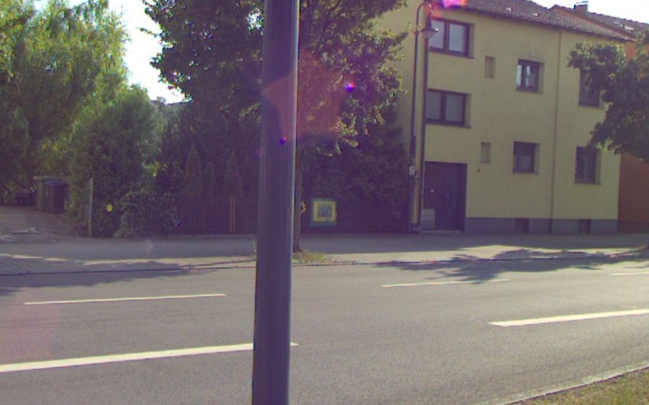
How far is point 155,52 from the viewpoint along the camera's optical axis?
16.4 meters

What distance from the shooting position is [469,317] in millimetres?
9761

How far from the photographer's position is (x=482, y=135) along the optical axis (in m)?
28.1

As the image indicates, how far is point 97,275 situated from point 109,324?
4.60 m

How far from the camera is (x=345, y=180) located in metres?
24.8

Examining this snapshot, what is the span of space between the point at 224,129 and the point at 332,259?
41.0ft

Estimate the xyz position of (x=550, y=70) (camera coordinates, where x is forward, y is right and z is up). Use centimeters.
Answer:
(3024, 791, 455)

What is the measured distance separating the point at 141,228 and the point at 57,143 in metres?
9.44

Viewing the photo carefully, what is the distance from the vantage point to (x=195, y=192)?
71.8 feet

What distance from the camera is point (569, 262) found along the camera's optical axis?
1810cm

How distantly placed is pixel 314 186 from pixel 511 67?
9.19 m

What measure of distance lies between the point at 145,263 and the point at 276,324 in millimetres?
6539

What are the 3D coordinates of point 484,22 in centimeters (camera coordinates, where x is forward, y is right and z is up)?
(2794, 521, 578)

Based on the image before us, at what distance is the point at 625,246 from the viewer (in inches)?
955

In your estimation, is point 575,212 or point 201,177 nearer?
point 201,177

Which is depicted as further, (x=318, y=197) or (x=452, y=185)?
(x=452, y=185)

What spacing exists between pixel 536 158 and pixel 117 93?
14906mm

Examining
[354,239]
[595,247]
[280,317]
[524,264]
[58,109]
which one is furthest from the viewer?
[58,109]

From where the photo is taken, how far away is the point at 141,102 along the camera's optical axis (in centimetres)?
2539

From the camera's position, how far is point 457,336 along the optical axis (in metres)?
8.54

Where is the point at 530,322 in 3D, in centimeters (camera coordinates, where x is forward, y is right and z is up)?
(970, 230, -131)

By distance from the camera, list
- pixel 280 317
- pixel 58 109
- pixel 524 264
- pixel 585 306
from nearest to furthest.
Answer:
pixel 280 317 < pixel 585 306 < pixel 524 264 < pixel 58 109
